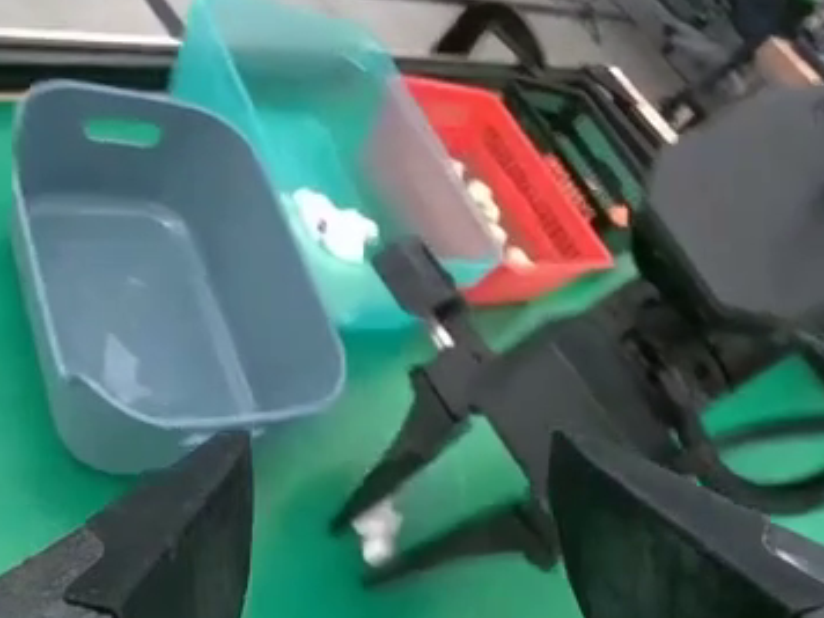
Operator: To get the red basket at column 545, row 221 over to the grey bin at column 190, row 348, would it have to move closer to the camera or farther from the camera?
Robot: closer
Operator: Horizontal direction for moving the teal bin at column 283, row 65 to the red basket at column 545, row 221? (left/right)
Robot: right
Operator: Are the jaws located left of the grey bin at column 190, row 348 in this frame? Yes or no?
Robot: No.
